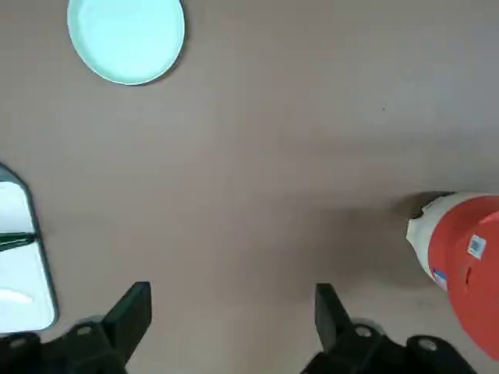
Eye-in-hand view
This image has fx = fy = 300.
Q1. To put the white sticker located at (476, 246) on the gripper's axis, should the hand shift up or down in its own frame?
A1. down

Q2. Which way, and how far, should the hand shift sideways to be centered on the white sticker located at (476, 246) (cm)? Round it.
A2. right 31 cm

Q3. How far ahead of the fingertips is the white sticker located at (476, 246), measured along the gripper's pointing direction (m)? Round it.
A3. 0.24 m

